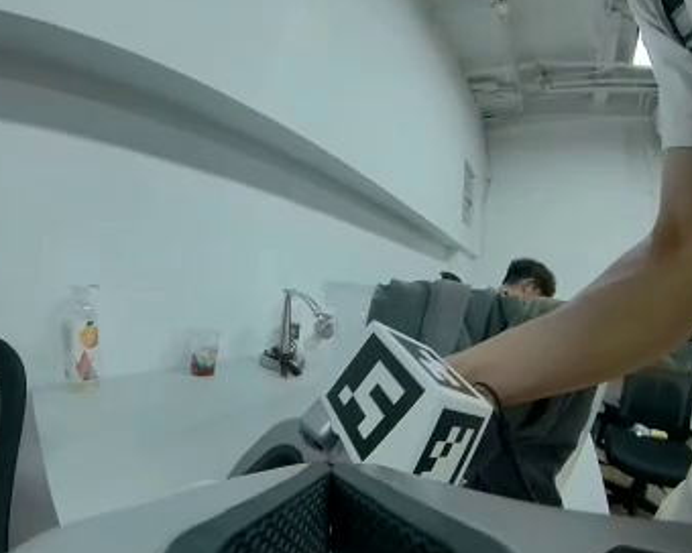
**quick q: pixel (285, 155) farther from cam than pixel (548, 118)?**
No

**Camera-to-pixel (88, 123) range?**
549 mm

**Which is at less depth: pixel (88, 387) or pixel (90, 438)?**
Pixel (90, 438)

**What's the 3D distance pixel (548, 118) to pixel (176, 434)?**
3834 mm

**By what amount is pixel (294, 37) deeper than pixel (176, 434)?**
405 mm

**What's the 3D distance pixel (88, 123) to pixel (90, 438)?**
669 mm

